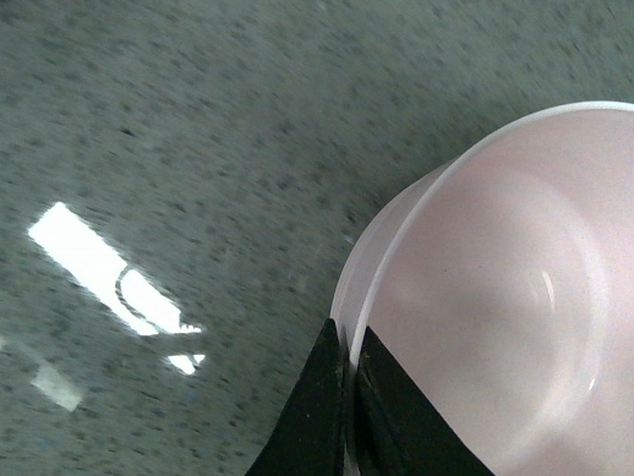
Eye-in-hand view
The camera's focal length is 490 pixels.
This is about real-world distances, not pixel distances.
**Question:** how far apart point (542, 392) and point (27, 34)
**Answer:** 18.9 cm

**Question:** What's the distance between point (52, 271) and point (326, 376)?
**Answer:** 9.8 cm

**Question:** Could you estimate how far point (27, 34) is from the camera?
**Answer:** 13.5 cm

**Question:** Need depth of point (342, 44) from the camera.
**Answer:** 15.1 cm

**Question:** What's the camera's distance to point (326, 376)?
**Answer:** 8.2 cm

